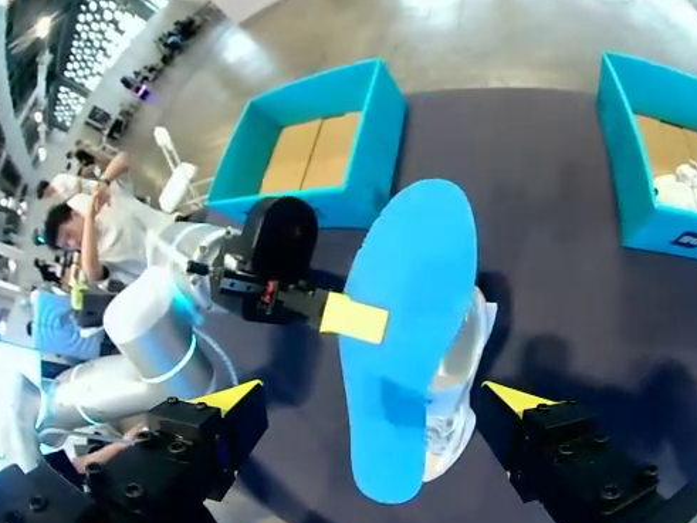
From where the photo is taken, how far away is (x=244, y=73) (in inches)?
120.40

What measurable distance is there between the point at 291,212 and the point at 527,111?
493 mm

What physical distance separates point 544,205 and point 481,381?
0.289m

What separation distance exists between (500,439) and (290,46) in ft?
12.213

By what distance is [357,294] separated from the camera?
0.206 meters

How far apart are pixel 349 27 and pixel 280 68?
0.826 m

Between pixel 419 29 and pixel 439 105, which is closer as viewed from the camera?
pixel 439 105

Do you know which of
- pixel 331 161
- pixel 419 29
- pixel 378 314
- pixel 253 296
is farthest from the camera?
pixel 419 29

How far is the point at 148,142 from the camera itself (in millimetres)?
4305

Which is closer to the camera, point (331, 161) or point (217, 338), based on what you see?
point (331, 161)

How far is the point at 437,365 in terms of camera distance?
16.7cm

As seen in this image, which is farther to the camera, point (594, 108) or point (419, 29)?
point (419, 29)

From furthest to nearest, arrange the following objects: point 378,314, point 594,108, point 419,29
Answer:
point 419,29 → point 594,108 → point 378,314

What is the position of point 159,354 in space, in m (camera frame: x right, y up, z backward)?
(-0.225, -0.105, -0.290)

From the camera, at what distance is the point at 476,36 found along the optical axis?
154.4 cm

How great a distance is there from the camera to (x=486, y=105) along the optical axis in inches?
19.25

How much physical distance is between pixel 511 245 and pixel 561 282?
0.096 metres

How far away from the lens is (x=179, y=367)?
0.309 metres

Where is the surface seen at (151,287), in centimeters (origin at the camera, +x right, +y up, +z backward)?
(-23.9, -2.8, -30.3)

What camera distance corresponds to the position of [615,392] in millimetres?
262

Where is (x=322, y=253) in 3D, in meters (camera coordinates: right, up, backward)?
(-0.049, 0.015, -0.575)

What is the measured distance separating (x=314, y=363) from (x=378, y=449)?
343 millimetres

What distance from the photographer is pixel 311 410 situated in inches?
19.57
